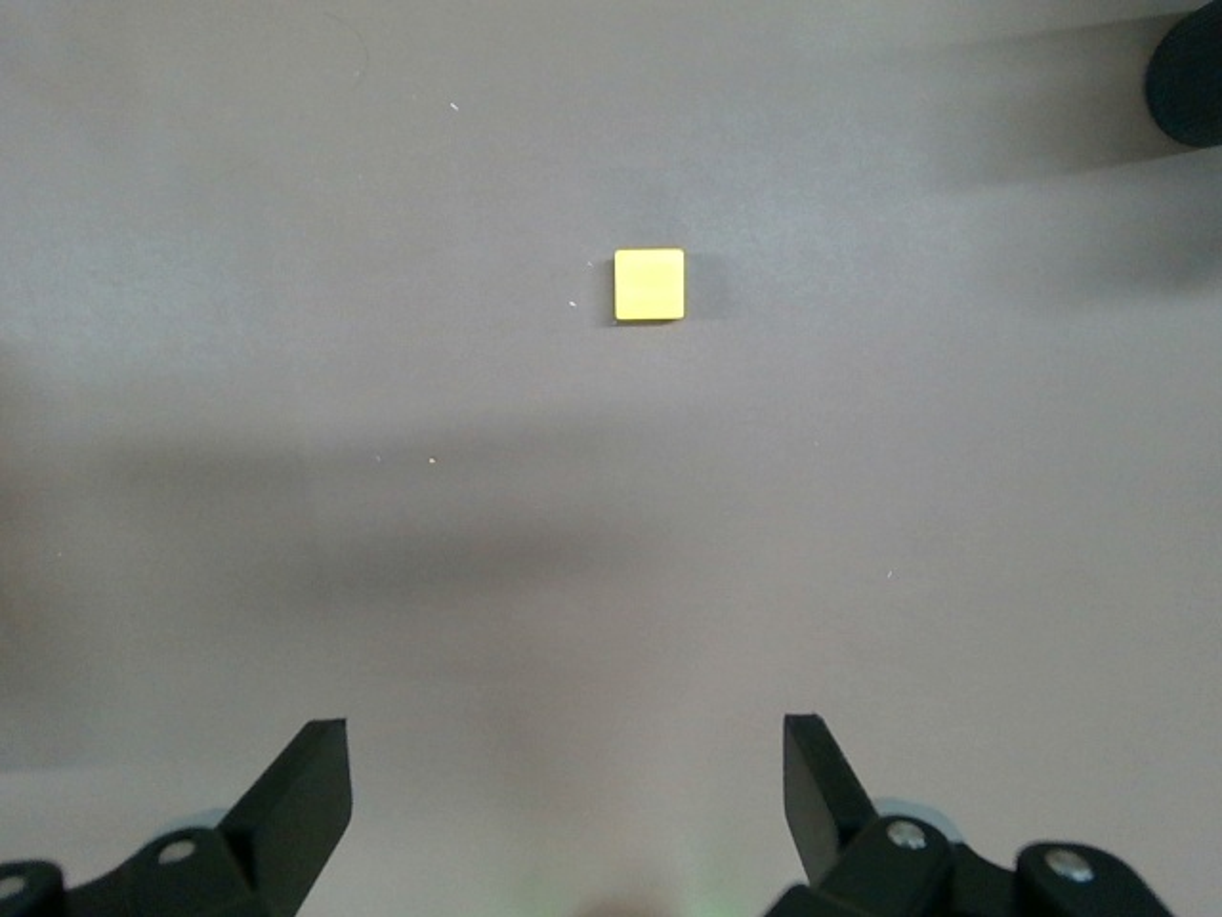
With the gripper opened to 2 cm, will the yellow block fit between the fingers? no
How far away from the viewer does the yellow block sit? approximately 53.6 cm
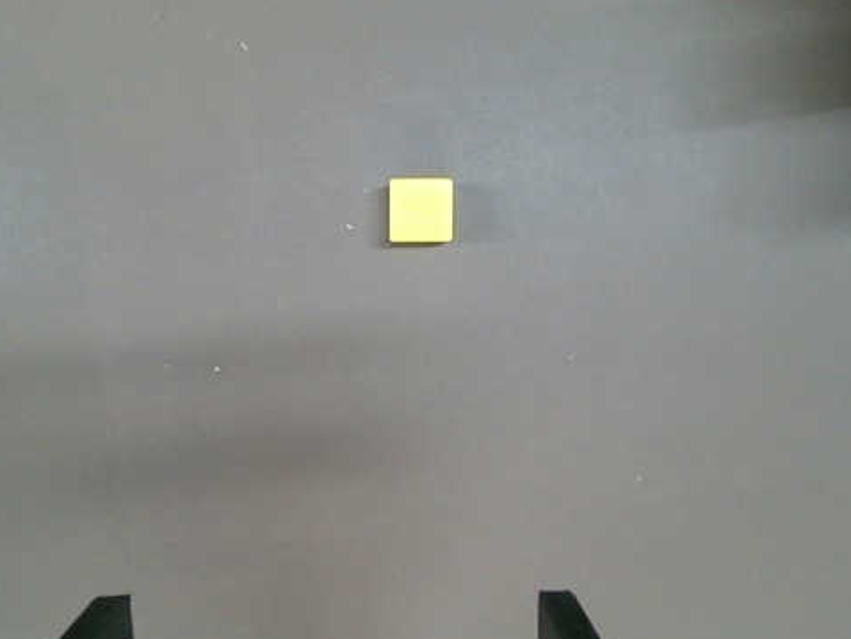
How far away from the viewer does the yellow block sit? approximately 55.0 cm
